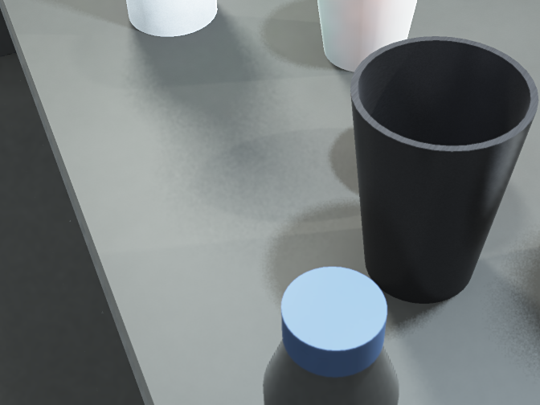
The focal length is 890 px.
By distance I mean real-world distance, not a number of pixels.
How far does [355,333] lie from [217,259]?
20.0 centimetres

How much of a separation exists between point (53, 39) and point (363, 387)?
395mm

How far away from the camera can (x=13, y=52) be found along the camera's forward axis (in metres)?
1.865

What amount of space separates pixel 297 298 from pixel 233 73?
12.25 inches

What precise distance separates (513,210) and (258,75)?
17.7 centimetres

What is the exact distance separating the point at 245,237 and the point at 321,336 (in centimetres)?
20.6

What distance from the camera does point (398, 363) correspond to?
0.394 meters

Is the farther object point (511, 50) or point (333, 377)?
point (511, 50)

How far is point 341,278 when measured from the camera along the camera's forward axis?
0.260 m

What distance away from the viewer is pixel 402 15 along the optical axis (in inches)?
20.30

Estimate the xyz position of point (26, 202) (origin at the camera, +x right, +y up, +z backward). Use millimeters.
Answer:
(-431, -1, -1552)

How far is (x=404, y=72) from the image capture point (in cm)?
39.2

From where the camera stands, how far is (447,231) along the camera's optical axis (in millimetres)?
373

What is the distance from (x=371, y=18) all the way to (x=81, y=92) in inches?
7.06

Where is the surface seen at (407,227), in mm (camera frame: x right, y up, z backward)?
(58, -10, -375)

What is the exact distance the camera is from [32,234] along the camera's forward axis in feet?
4.915

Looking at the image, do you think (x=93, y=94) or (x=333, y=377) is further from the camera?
(x=93, y=94)

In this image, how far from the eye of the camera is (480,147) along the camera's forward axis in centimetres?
33.5

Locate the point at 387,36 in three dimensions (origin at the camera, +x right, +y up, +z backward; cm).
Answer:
(6.9, 9.7, -52.2)

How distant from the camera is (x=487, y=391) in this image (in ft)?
1.256
